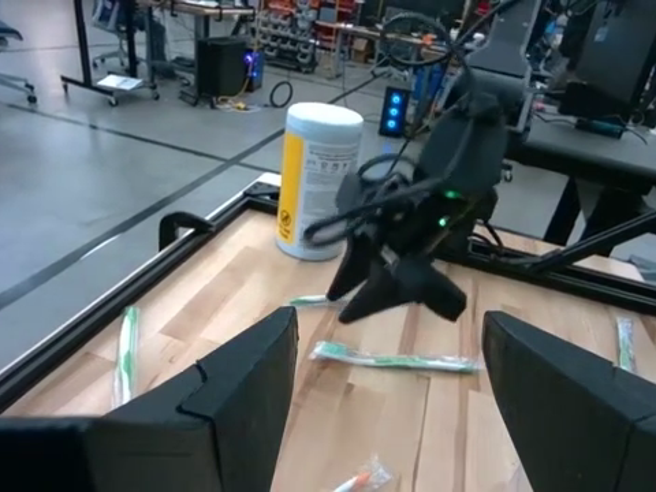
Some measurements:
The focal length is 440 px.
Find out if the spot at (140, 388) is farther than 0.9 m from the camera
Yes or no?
no
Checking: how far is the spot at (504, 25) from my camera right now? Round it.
0.4 m
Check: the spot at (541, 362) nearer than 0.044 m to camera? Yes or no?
no
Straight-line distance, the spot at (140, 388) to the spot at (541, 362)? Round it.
0.4 m
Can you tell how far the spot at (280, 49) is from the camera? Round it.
5.5 m
